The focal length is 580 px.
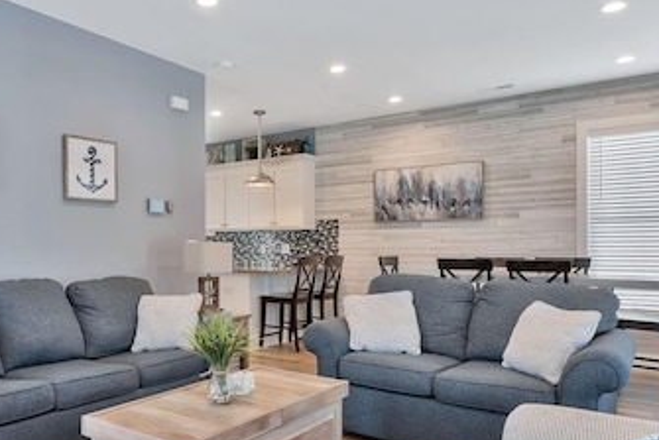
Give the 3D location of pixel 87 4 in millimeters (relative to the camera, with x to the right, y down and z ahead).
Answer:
(-1564, -1373, 3693)

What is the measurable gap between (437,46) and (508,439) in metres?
3.72

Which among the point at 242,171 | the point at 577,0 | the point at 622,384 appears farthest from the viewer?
the point at 242,171

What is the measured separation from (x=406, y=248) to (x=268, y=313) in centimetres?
178

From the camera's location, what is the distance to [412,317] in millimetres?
3744

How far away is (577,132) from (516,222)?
0.98 meters

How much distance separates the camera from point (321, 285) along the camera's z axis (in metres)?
7.03

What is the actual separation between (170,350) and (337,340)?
3.51 feet

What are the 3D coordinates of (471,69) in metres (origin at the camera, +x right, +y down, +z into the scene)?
(1.15, -1.26, 5.54)

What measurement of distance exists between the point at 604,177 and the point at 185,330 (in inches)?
170

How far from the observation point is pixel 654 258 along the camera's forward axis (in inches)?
232

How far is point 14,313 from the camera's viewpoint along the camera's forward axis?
121 inches

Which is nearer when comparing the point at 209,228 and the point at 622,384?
the point at 622,384

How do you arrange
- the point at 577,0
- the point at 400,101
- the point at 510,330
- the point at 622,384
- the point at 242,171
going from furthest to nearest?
the point at 242,171 > the point at 400,101 > the point at 577,0 > the point at 510,330 > the point at 622,384

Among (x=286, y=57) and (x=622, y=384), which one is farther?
(x=286, y=57)

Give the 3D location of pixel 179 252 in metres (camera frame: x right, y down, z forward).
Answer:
(-1.30, 0.28, 4.87)

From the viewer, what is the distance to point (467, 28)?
4558 millimetres

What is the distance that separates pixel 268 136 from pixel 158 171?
3419mm

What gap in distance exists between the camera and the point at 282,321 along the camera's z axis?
6.67 meters

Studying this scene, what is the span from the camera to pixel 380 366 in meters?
3.33

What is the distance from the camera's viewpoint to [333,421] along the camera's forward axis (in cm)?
245

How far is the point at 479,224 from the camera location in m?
6.61

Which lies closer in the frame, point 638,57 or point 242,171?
point 638,57
